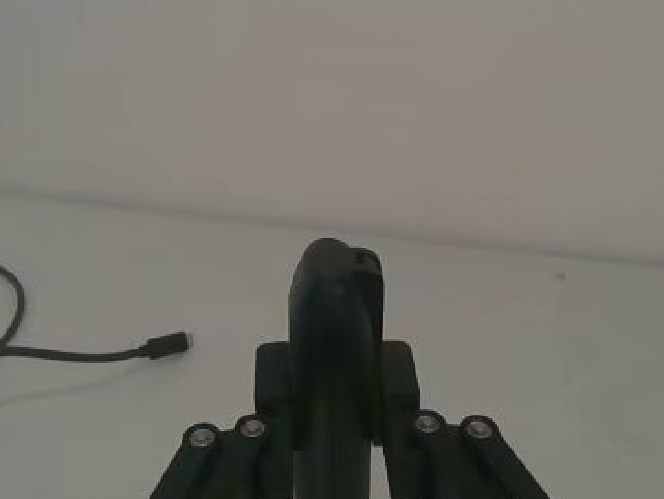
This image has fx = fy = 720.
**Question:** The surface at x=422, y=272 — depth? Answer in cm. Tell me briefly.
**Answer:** The range from the camera to the surface at x=422, y=272 is 50.7 centimeters.

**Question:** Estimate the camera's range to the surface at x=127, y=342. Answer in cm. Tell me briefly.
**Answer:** Measured from the camera, the surface at x=127, y=342 is 43.2 centimeters away.

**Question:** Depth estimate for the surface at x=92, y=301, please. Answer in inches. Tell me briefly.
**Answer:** The surface at x=92, y=301 appears at a camera distance of 18.1 inches.

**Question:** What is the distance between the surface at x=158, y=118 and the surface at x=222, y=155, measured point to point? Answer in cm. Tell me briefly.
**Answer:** Taking depth into account, the surface at x=158, y=118 and the surface at x=222, y=155 are 5.8 centimeters apart.

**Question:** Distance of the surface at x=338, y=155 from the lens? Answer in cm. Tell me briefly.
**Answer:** From the viewpoint of this photo, the surface at x=338, y=155 is 55.7 centimeters away.

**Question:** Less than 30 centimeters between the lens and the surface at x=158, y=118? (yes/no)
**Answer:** No

